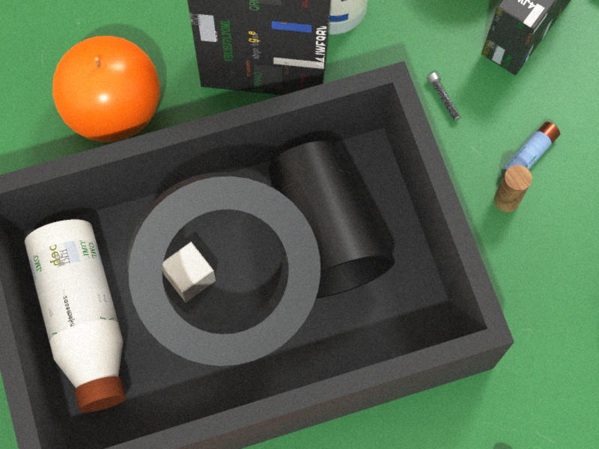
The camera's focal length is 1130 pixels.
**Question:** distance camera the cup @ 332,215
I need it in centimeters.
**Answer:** 71.8 cm

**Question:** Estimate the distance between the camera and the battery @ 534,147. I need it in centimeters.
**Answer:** 79.5 cm

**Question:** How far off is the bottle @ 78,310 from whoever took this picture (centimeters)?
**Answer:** 71.6 cm

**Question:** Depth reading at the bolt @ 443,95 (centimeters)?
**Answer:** 81.6 cm

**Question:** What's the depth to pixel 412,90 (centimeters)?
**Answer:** 74.1 cm

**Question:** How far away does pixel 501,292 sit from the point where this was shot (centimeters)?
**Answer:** 77.4 cm

